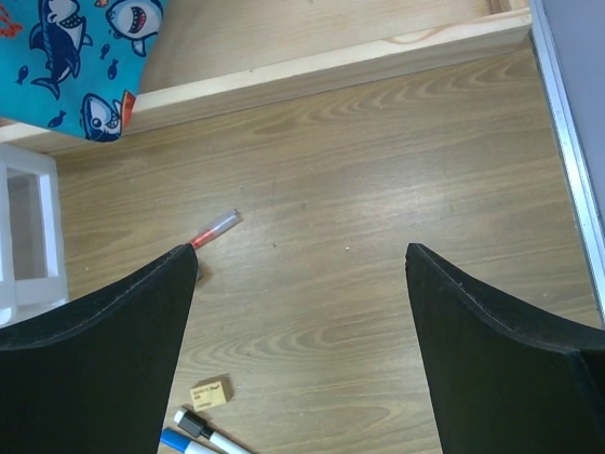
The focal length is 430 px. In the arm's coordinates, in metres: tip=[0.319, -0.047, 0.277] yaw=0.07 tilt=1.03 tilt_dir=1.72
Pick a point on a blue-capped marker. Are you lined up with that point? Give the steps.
Blue-capped marker: pixel (170, 438)
Spot straight below the gripper: (350, 259)
Gap right in the picture ≈ -0.176 m
Gap up in the picture ≈ -0.168 m
Picture right, in the arm's axes = (cos(yaw), sin(yaw)) = (cos(0.07), sin(0.07)) = (0.998, 0.070)
Picture up, in the arm's axes = (-sin(yaw), cos(yaw)) = (-0.070, 0.998)
Move = gap right · picture right + gap up · picture up = -0.176 · (0.998, 0.070) + (-0.168) · (-0.070, 0.998) = (-0.164, -0.180) m
Goal = tip + move = (0.319, -0.047) + (-0.164, -0.180) = (0.155, -0.227) m
Length of the move = √((-0.164)² + (-0.180)²) = 0.244 m
Lined up (within 0.02 m)? 0.244 ≥ 0.02, so no
